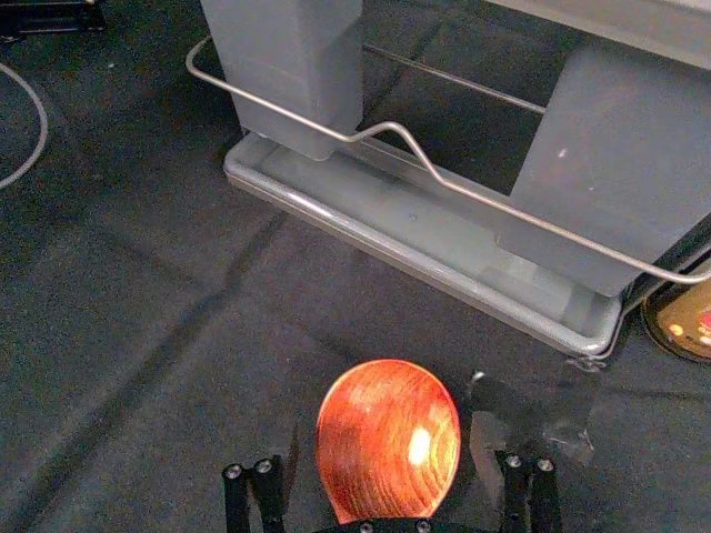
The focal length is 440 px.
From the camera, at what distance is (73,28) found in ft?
0.740

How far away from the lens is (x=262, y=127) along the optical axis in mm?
233

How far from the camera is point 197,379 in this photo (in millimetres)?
222

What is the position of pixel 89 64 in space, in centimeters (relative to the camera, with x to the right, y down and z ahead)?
(-20.8, -15.9, 34.0)

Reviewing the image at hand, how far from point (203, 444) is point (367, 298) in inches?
4.27

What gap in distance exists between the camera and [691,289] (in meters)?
0.188

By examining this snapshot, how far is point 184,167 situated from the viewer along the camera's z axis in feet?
0.939

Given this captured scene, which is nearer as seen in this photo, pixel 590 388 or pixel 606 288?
pixel 606 288

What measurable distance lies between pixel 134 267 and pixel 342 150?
0.467ft

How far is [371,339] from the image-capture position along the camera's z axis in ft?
0.745

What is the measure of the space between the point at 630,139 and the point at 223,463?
8.20 inches

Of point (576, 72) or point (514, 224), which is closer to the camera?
point (576, 72)

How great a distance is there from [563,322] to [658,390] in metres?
0.054

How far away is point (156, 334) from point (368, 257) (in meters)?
0.122

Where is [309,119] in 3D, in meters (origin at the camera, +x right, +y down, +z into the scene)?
(-0.021, -0.071, 0.208)

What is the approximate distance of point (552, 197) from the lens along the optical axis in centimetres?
16.7

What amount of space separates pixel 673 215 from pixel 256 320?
7.42 inches

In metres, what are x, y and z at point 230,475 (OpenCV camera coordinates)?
(-0.036, 0.060, 0.126)

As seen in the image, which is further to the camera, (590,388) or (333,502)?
(590,388)

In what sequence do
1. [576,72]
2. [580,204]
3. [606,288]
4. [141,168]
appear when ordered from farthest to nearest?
[141,168] → [606,288] → [580,204] → [576,72]

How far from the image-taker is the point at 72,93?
0.323 metres

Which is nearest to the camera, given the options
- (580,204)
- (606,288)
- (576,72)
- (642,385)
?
(576,72)

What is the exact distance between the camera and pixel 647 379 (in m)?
0.212
